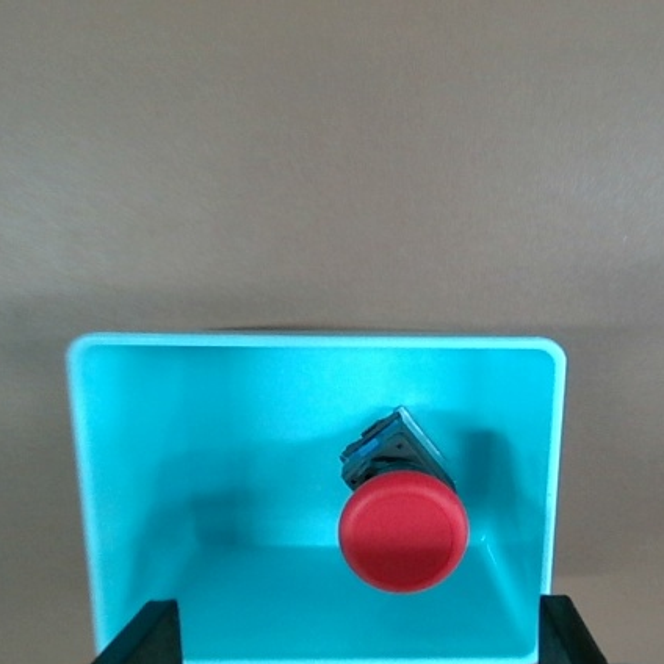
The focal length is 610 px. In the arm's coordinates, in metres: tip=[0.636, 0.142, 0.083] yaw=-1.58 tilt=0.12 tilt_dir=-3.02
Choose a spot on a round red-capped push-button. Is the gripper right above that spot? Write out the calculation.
Round red-capped push-button: pixel (400, 534)
Spot straight below the gripper: (365, 582)
Error right in the image ≈ 0.011 m
Error up in the image ≈ 0.015 m
Image right, in the arm's axes = (cos(yaw), sin(yaw)) = (cos(-1.58), sin(-1.58)) = (-0.009, -1.000)
Image up, in the arm's axes = (-sin(yaw), cos(yaw)) = (1.000, -0.009)
Move = error right · image right + error up · image up = 0.011 · (-0.009, -1.000) + 0.015 · (1.000, -0.009) = (0.015, -0.011) m
Goal = tip + move = (0.636, 0.142) + (0.015, -0.011) = (0.651, 0.131) m
Length of the move = √(0.015² + (-0.011)²) = 0.019 m
Lined up (within 0.02 m)? 0.019 < 0.02, so yes
